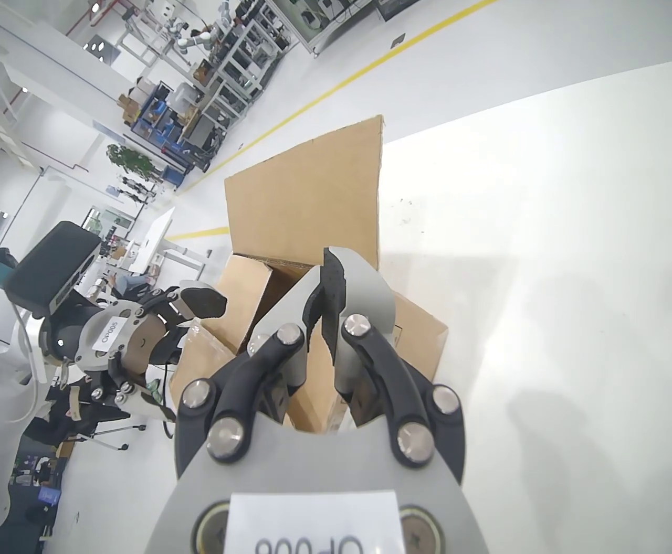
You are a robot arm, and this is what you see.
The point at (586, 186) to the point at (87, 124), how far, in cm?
737
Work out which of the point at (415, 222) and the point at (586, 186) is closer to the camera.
point at (586, 186)
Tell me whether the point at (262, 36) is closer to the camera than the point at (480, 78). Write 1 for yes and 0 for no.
0
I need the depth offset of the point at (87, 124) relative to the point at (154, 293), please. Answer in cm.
444
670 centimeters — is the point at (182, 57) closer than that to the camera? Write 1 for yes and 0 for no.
1
